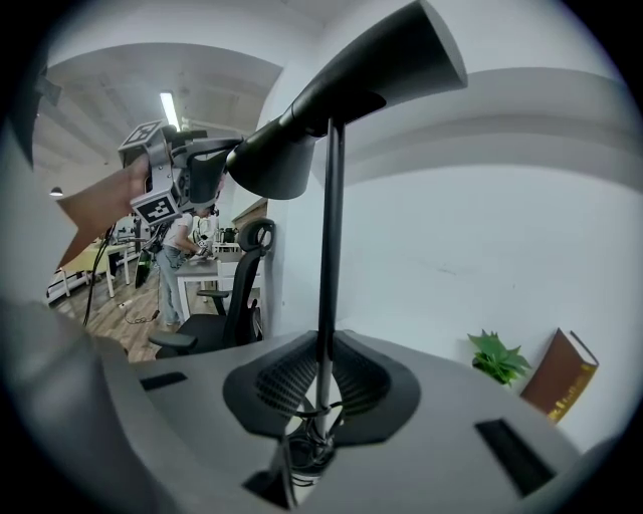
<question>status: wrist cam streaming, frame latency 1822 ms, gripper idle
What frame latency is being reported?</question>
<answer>1822 ms</answer>
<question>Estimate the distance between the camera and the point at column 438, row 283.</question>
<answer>0.357 meters</answer>
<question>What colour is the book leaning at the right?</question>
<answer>Brown with yellowish lettering</answer>
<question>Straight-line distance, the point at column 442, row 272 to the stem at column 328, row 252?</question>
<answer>0.412 meters</answer>
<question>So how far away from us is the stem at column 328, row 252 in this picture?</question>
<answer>0.100 meters</answer>
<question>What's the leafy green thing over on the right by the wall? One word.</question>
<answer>Plant</answer>
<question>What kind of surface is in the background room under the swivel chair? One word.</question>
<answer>Floor</answer>
